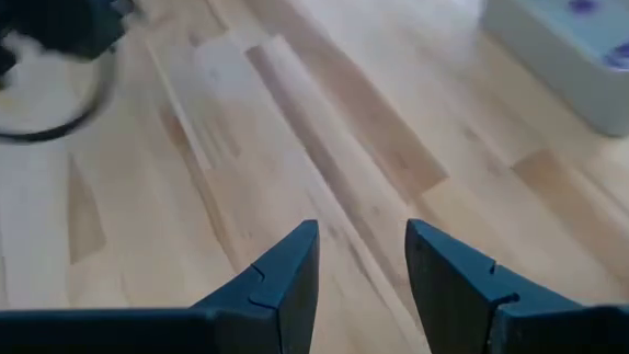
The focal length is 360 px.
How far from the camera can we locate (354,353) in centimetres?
23.9

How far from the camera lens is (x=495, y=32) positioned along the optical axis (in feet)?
1.075

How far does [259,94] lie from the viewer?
349 mm

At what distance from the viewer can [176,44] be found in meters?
0.397

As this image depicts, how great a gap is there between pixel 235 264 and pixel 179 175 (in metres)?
0.100

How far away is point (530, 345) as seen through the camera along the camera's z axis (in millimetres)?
49

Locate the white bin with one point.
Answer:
(591, 52)

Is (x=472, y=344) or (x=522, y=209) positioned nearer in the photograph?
(x=472, y=344)

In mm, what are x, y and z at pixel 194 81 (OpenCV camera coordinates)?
(-122, -98, 369)

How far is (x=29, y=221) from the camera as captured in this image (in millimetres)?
323

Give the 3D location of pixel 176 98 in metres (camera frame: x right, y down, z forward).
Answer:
(-0.137, -0.079, 0.363)

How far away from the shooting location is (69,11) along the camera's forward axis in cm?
21.8

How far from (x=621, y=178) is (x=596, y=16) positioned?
17.1 centimetres

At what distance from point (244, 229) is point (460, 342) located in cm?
23.6

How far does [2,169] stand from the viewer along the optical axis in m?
0.354

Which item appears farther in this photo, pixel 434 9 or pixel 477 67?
pixel 434 9

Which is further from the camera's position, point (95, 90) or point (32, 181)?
point (95, 90)

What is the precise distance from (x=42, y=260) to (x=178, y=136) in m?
0.149
